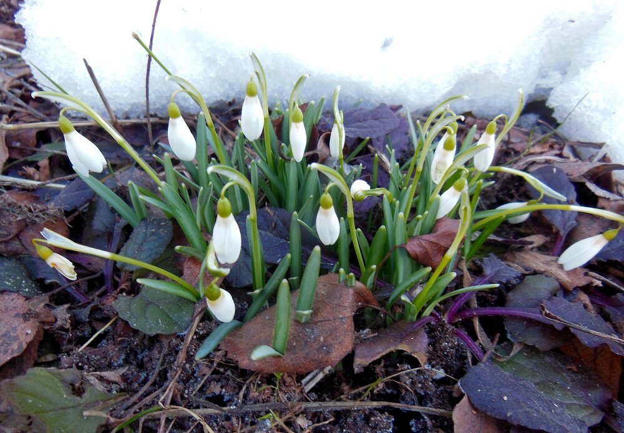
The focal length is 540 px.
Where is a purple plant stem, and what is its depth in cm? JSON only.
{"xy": [503, 313], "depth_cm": 37.3}
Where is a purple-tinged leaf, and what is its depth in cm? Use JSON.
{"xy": [533, 301], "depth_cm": 37.5}
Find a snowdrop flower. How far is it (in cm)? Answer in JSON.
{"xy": [226, 233], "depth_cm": 29.4}
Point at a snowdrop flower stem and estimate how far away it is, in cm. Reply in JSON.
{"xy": [110, 256], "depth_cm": 30.0}
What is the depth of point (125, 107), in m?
0.531
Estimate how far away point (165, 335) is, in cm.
35.5
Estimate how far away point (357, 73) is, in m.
0.550
